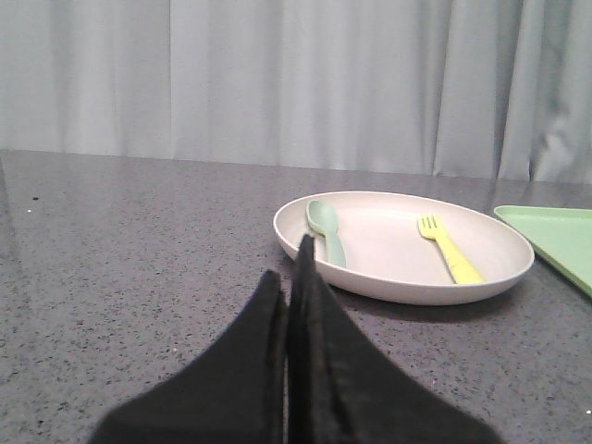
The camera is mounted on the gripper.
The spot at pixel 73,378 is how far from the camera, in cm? 24.7 cm
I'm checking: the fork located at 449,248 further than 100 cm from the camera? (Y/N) N
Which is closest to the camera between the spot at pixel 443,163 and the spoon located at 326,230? the spoon located at 326,230
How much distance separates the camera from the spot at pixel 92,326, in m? 0.294 m
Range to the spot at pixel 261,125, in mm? 745 mm
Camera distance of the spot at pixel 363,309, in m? 0.336 m
